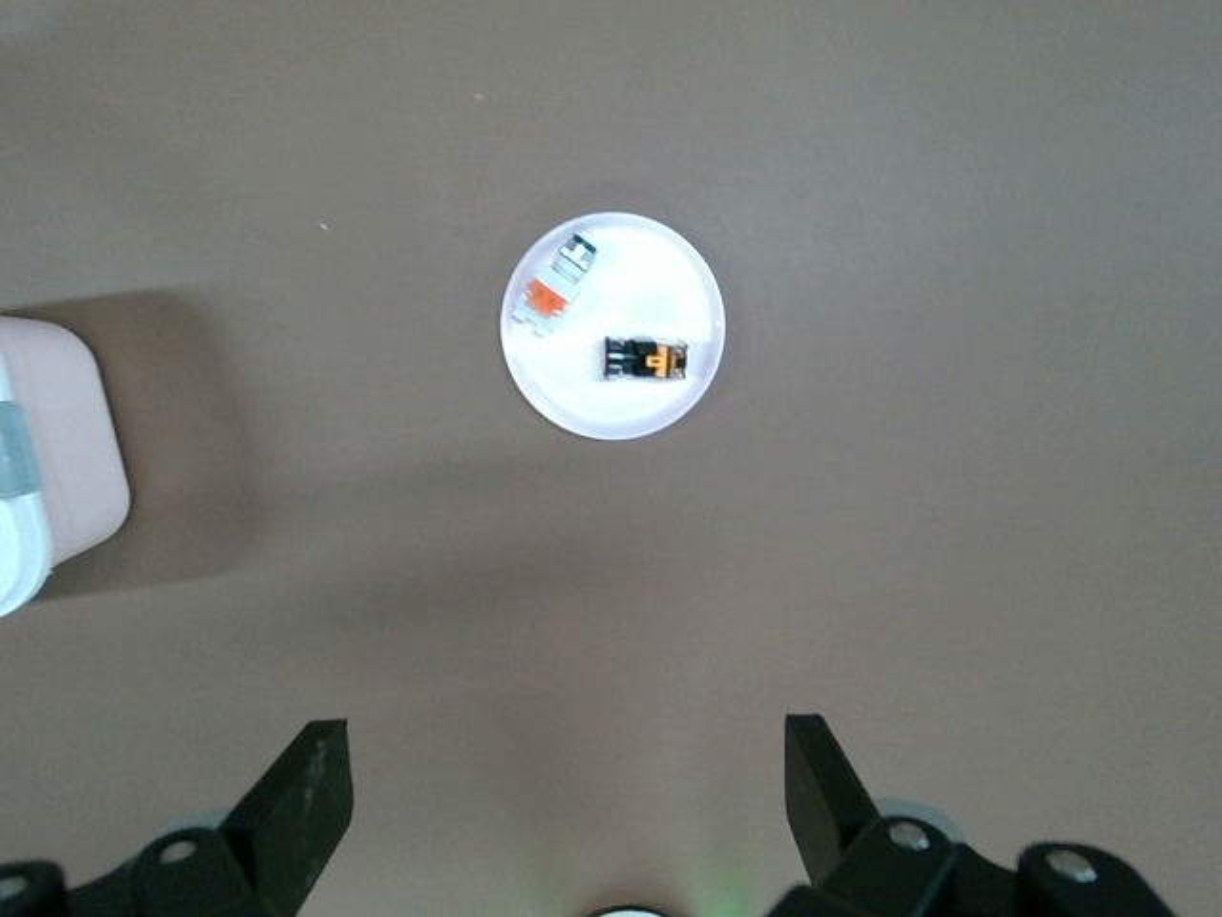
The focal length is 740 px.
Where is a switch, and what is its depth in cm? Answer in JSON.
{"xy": [648, 356], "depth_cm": 60.2}
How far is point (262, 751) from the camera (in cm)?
69.6
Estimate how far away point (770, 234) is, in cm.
60.9
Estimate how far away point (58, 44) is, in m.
0.595
